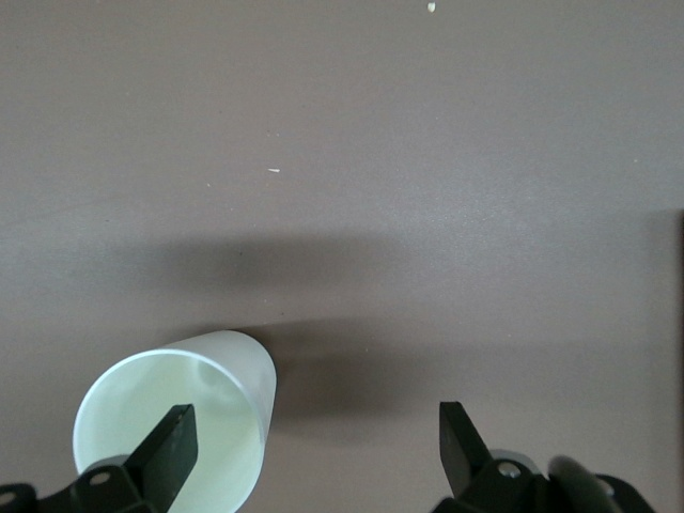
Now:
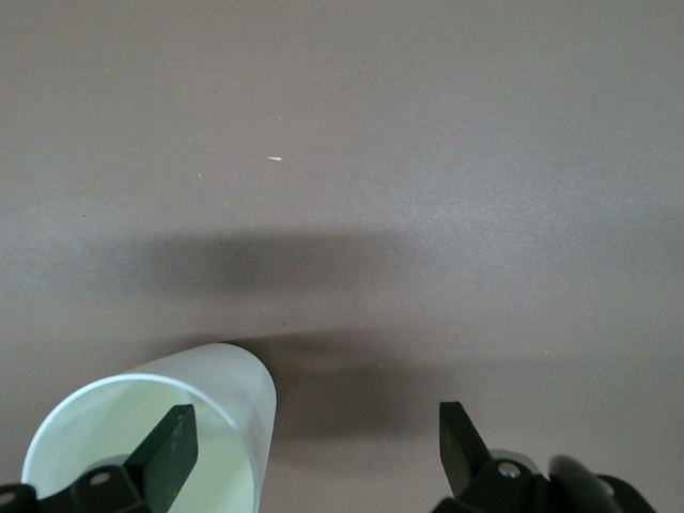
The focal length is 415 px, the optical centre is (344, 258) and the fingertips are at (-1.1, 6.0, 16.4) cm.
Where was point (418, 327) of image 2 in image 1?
[398, 315]
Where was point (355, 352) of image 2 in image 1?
[344, 337]
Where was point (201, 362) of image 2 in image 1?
[213, 344]
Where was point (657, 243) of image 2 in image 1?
[602, 242]
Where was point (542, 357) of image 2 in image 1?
[505, 341]
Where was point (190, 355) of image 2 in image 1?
[202, 340]
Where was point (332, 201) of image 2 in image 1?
[324, 207]
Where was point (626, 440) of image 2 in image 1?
[578, 411]
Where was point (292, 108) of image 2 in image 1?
[288, 126]
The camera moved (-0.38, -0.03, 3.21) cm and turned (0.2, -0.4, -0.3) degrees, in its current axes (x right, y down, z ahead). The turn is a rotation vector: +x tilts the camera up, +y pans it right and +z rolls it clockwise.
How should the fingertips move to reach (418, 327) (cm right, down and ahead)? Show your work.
Match in image 1: (398, 315)
Lens distortion: small
With the camera's turn undone = (398, 315) rotated by (-0.2, 0.4, 0.3) degrees = (401, 317)
Parallax in x = 401 - 418 = -17 px
Pixels from centre = 401 - 344 = 57 px
Depth = (focal length * move right - pixels from centre * move ahead) / parallax = (415 * (-0.38) - 57 * 3.21) / (-17) = (-157.7 - 182.97) / (-17) = -340.67 / (-17) = 20.0 cm
Right of the camera = (x - centre x) * depth / focal length = (418 - 344) * 20.0 / 415 = 3.6 cm
Down from the camera = (y - centre y) * depth / focal length = (327 - 258) * 20.0 / 415 = 3.3 cm
From the fingertips = (right, down, depth) - fingertips = (3.6, 3.3, 20.0) - (-1.1, 6.0, 16.4) = (4.7, -2.7, 3.6) cm
Between the fingers? no
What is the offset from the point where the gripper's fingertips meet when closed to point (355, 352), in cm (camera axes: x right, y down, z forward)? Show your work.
Match in image 1: (344, 337)
Lens distortion: small
With the camera's turn undone = (344, 337) rotated by (-0.2, 0.4, 0.3) degrees = (346, 339)
Parallax in y = 339 - 352 = -13 px
Pixels from centre = 339 - 258 = 81 px
Depth = (focal length * move down - pixels from centre * move ahead) / parallax = (415 * (-0.03) - 81 * 3.21) / (-13) = (-12.45 - 260.01) / (-13) = -272.46 / (-13) = 21.0 cm
Right of the camera = (x - centre x) * depth / focal length = (355 - 344) * 21.0 / 415 = 0.6 cm
Down from the camera = (y - centre y) * depth / focal length = (352 - 258) * 21.0 / 415 = 4.8 cm
From the fingertips = (right, down, depth) - fingertips = (0.6, 4.8, 21.0) - (-1.1, 6.0, 16.4) = (1.7, -1.2, 4.6) cm
Between the fingers? no
